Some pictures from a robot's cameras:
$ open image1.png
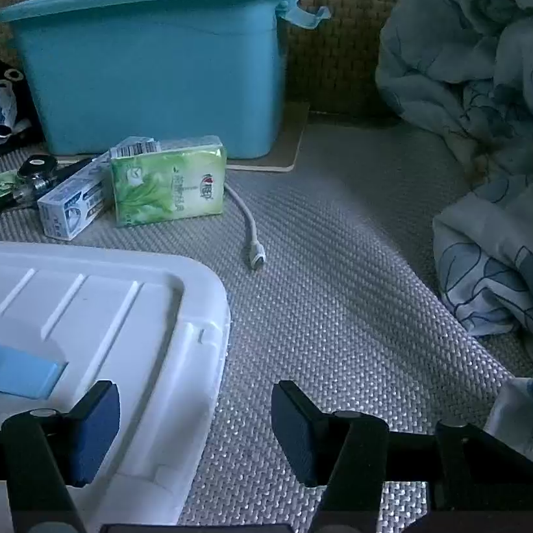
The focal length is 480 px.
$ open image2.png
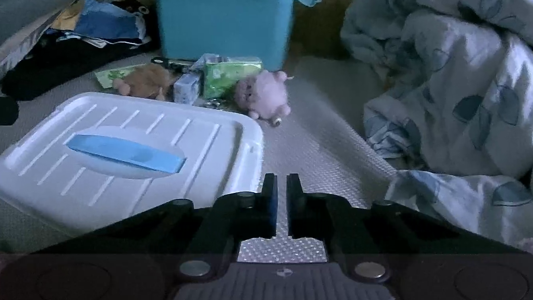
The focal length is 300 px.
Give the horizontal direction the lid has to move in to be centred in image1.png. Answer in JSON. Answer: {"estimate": "right"}
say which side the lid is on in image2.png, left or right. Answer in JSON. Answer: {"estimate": "left"}
